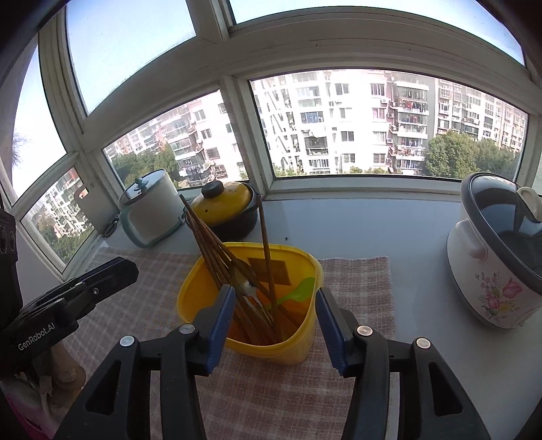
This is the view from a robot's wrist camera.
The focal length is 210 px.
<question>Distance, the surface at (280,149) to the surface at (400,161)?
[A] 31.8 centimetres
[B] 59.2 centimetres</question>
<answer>A</answer>
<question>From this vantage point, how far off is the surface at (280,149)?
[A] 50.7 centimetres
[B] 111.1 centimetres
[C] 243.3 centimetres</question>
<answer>A</answer>
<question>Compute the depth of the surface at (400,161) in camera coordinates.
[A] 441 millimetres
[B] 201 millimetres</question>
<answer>A</answer>
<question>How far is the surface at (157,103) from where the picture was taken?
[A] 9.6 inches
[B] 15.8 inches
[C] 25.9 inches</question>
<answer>B</answer>
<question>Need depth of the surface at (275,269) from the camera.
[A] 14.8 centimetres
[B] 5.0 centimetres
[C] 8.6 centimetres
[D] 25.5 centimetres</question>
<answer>D</answer>
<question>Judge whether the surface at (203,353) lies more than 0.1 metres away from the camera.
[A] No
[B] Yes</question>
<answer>A</answer>
